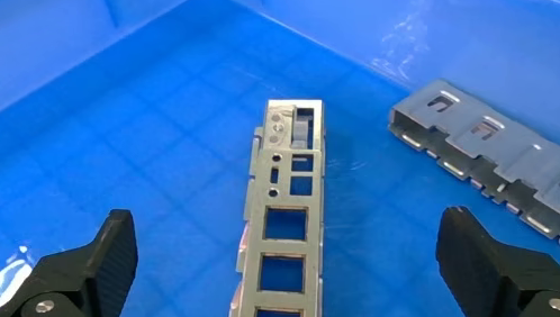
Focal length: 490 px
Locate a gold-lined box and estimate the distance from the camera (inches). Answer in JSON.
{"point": null, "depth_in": null}

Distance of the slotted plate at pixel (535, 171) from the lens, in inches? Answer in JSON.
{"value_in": 7.8}

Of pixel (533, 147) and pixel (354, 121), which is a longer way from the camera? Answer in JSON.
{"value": "pixel (354, 121)"}

